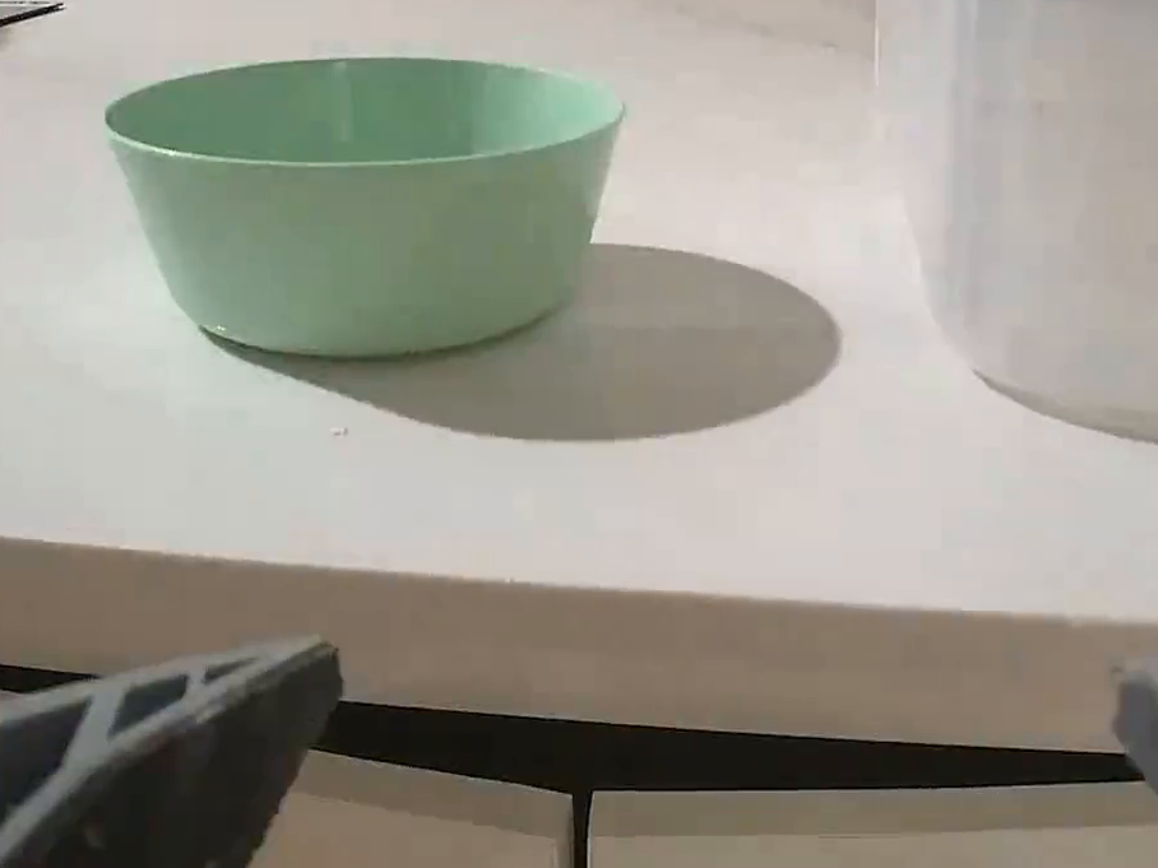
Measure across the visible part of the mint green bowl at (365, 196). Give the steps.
True size ≈ 9.8 cm
Edge pixels: (135, 208), (600, 208)
Apparent size = 600 - 135 = 465 px
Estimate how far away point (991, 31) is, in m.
0.229
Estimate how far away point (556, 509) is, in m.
0.211
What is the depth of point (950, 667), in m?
0.188
